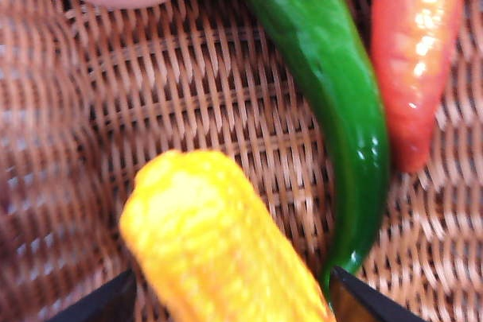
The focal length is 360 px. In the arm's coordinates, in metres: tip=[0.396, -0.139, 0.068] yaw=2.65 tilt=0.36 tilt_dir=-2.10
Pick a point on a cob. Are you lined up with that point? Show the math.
Cob: pixel (228, 302)
Where the gripper would land: (237, 278)
Error right in the picture ≈ -0.003 m
Error up in the picture ≈ -0.004 m
Picture right, in the arm's axes = (cos(yaw), sin(yaw)) = (cos(2.65), sin(2.65)) = (-0.882, 0.472)
Picture up, in the arm's axes = (-sin(yaw), cos(yaw)) = (-0.472, -0.882)
Move = error right × picture right + error up × picture up = -0.003 × (-0.882, 0.472) + (-0.004) × (-0.472, -0.882) = (0.005, 0.002) m
Target = tip + move = (0.396, -0.139) + (0.005, 0.002) = (0.401, -0.137) m
Distance to move = √(0.005² + 0.002²) = 0.005 m
Lined up (within 0.02 m)? 0.005 < 0.02, so yes
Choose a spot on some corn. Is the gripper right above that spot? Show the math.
Corn: pixel (232, 274)
Where the gripper would land: (237, 278)
Error right in the picture ≈ -0.001 m
Error up in the picture ≈ 0.005 m
Picture right, in the arm's axes = (cos(yaw), sin(yaw)) = (cos(2.65), sin(2.65)) = (-0.882, 0.472)
Picture up, in the arm's axes = (-sin(yaw), cos(yaw)) = (-0.472, -0.882)
Move = error right × picture right + error up × picture up = -0.001 × (-0.882, 0.472) + 0.005 × (-0.472, -0.882) = (-0.001, -0.005) m
Target = tip + move = (0.396, -0.139) + (-0.001, -0.005) = (0.395, -0.144) m
Distance to move = √((-0.001)² + (-0.005)²) = 0.005 m
Lined up (within 0.02 m)? 0.005 < 0.02, so yes
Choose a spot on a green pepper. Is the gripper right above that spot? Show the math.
Green pepper: pixel (340, 135)
Where the gripper would land: (237, 278)
Error right in the picture ≈ 0.039 m
Error up in the picture ≈ 0.050 m
Picture right, in the arm's axes = (cos(yaw), sin(yaw)) = (cos(2.65), sin(2.65)) = (-0.882, 0.472)
Picture up, in the arm's axes = (-sin(yaw), cos(yaw)) = (-0.472, -0.882)
Move = error right × picture right + error up × picture up = 0.039 × (-0.882, 0.472) + 0.050 × (-0.472, -0.882) = (-0.058, -0.026) m
Target = tip + move = (0.396, -0.139) + (-0.058, -0.026) = (0.338, -0.165) m
Distance to move = √((-0.058)² + (-0.026)²) = 0.064 m
Lined up (within 0.02 m)? 0.064 ≥ 0.02, so no
